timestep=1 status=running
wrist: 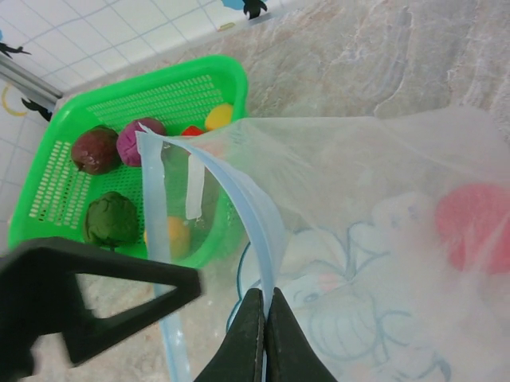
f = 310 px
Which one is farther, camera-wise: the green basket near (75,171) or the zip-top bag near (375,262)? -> green basket
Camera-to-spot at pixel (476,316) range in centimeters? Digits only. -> 25.5
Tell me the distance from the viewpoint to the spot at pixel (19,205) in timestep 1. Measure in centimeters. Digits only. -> 45.7
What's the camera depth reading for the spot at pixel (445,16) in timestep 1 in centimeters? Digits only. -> 36.4
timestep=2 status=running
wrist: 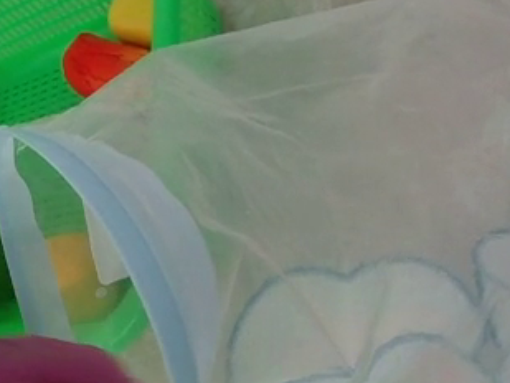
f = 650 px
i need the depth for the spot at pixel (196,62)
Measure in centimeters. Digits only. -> 34.1
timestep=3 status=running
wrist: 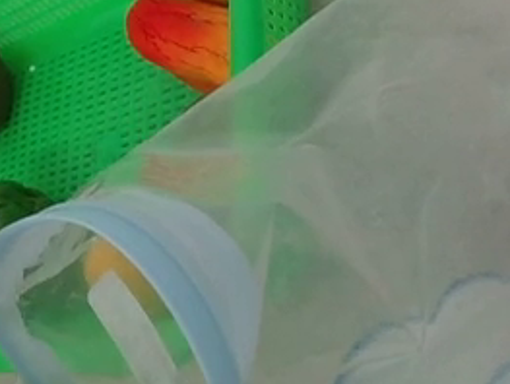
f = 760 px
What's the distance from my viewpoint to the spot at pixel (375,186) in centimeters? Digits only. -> 32.4
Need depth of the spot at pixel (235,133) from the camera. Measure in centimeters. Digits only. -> 32.4
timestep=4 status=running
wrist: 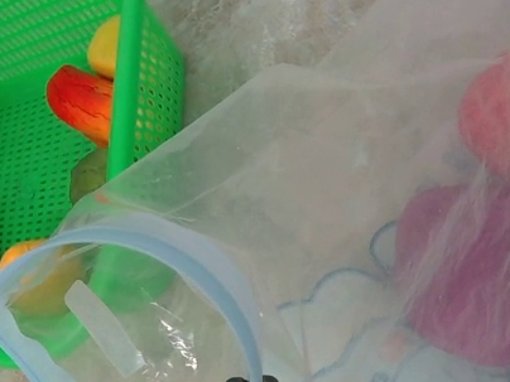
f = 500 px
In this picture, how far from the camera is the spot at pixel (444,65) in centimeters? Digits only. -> 28.5
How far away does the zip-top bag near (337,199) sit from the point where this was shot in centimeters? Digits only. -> 29.4
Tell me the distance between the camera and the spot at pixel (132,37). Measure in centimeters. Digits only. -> 25.6
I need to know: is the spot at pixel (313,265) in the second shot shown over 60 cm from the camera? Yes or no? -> No
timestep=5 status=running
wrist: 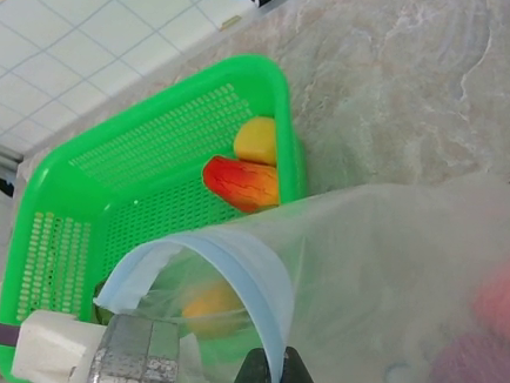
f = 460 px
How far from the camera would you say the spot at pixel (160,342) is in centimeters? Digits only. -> 13.8
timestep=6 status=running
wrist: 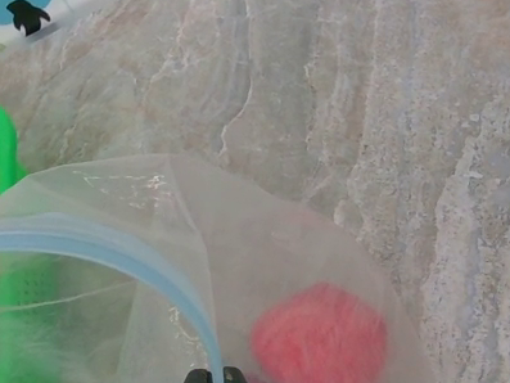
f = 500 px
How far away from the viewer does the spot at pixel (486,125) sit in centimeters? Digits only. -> 34.5
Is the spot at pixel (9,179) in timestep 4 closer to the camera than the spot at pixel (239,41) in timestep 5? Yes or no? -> Yes
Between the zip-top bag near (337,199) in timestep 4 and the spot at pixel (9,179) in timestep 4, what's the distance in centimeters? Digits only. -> 29.1
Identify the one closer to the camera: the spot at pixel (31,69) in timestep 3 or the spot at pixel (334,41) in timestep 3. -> spot at pixel (334,41) in timestep 3
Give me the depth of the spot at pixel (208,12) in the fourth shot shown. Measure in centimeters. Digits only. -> 37.1
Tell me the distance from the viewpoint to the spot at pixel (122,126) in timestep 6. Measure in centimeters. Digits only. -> 43.9
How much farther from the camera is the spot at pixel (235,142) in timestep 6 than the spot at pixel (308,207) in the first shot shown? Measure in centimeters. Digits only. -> 6.1
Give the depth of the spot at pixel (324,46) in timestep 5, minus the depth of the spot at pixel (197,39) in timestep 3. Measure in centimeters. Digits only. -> 11.7
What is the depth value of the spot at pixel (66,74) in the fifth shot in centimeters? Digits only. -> 70.4
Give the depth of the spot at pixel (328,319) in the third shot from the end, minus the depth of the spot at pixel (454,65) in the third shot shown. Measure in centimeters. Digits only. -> -5.1
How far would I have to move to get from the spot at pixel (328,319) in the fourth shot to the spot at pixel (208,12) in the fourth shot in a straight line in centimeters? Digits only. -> 23.8
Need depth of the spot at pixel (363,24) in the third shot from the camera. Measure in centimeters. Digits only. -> 34.5
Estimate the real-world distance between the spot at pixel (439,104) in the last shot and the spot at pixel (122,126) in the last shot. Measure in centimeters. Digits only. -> 25.6
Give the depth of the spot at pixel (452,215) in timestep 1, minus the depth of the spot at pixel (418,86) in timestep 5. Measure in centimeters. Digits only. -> -12.7
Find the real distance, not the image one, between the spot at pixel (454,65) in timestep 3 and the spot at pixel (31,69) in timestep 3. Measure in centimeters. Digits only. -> 33.4
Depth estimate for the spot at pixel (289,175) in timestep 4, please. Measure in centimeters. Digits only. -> 30.7
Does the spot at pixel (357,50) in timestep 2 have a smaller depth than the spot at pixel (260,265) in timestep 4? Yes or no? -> No
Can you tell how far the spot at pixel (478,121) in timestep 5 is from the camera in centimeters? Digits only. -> 37.2
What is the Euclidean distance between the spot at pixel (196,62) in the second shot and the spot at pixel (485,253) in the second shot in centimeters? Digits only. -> 16.8
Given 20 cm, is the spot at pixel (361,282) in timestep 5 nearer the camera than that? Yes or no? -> No
